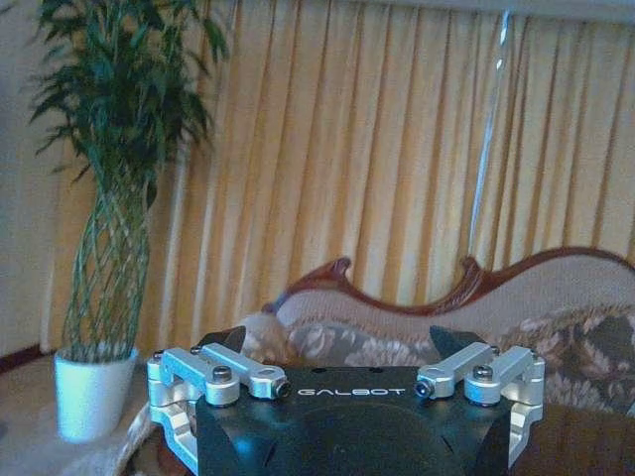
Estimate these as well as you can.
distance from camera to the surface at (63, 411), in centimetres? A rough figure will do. 164 centimetres
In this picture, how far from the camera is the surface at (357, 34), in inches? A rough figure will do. 88 inches
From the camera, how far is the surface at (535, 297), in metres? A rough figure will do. 1.65 metres
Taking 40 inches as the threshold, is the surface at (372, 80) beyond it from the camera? yep
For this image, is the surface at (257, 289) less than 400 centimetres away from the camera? yep
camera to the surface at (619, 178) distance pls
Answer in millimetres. 2179 millimetres
